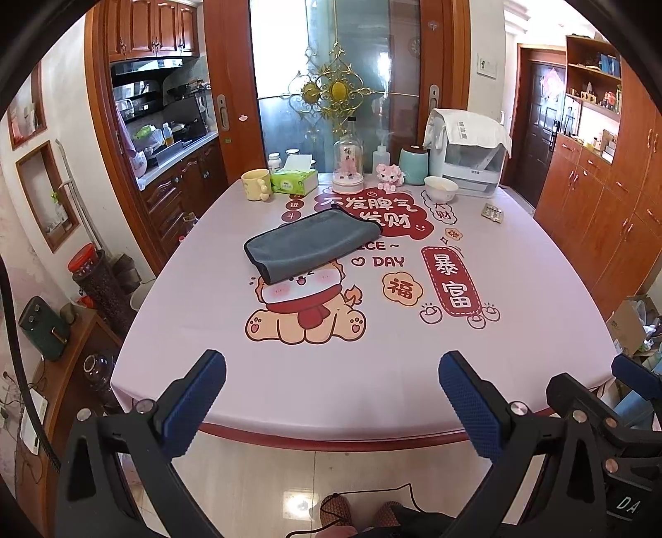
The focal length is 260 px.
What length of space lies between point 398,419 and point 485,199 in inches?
32.90

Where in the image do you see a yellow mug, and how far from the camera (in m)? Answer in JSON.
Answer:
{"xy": [257, 184], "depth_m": 0.731}

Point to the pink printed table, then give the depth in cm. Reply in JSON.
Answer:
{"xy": [331, 373], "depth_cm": 36.7}

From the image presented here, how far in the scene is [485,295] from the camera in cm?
45.9

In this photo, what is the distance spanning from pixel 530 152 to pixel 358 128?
3.024m

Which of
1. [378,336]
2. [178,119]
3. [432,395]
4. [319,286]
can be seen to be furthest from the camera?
[178,119]

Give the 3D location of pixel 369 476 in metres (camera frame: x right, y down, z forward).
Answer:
(0.158, 0.771, 0.773)

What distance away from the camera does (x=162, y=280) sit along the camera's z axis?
1.743 ft

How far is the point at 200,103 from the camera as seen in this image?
1.776 m

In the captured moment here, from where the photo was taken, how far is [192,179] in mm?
1676

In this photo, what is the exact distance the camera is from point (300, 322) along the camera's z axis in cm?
43.8

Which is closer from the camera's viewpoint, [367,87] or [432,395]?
[432,395]

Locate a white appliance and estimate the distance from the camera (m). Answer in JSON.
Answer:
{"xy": [470, 159], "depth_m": 0.695}

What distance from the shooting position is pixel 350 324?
43.1cm

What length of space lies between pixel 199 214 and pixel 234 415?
1916 mm

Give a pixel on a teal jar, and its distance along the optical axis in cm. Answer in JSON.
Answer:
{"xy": [414, 166], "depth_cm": 78.9}

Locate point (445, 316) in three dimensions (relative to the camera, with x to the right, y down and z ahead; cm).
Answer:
(21.2, 6.7, 43.0)

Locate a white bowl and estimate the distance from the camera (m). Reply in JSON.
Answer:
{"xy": [441, 188], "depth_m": 0.689}

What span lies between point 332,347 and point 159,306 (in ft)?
1.271

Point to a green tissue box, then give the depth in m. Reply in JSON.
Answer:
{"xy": [295, 180], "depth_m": 0.758}

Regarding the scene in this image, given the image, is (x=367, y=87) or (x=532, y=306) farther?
(x=367, y=87)

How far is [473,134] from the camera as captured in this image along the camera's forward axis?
618 millimetres

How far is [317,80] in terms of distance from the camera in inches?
28.08
